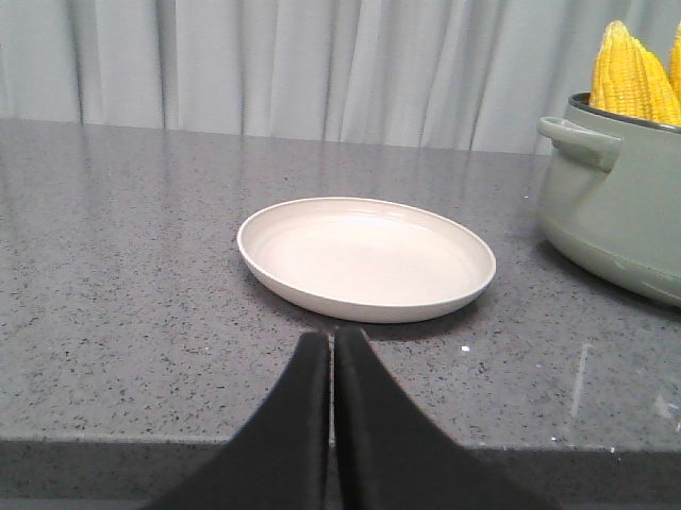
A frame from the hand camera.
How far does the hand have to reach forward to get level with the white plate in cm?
28.7
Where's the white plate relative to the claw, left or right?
right
